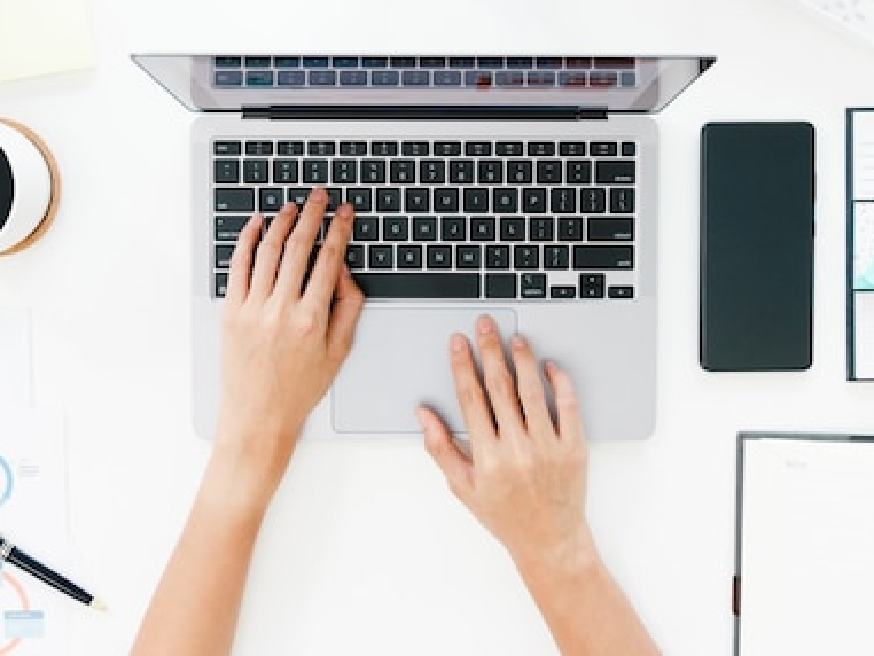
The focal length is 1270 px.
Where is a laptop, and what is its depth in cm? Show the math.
Location: (446, 212)
Opposite edges: (193, 157), (657, 258)
Apparent span = √((657 − 193)² + (258 − 157)²) = 475 px
Physical span ≈ 30.3 cm
Distance from the camera = focal length × physical span / apparent span = 1270 × 30.3 / 475 = 81.0 cm
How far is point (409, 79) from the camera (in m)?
0.800
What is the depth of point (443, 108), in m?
0.809
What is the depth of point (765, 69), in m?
0.835
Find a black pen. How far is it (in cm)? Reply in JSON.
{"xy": [10, 553], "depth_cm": 83.3}
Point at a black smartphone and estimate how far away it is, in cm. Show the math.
Location: (758, 246)
Opposite edges: (755, 368), (758, 122)
Apparent span = √((758 − 755)² + (368 − 122)²) = 246 px
Physical span ≈ 16.0 cm
Distance from the camera = focal length × physical span / apparent span = 1270 × 16.0 / 246 = 82.6 cm
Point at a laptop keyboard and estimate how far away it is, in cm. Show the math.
Location: (450, 212)
Opposite edges: (216, 189), (634, 230)
Apparent span = √((634 − 216)² + (230 − 189)²) = 420 px
Physical span ≈ 26.8 cm
Distance from the camera = focal length × physical span / apparent span = 1270 × 26.8 / 420 = 81.0 cm
